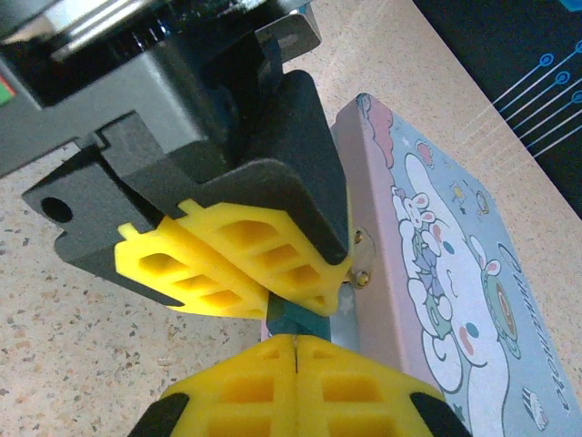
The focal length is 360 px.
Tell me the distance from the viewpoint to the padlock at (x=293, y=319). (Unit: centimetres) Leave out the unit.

9.7

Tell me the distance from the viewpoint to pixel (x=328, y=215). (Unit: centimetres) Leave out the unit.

7.2

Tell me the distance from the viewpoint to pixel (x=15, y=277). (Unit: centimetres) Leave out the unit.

14.6

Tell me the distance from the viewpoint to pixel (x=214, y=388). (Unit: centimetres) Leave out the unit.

6.6

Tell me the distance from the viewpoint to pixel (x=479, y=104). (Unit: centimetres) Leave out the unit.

54.5

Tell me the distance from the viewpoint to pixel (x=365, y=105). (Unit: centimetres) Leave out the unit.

16.4

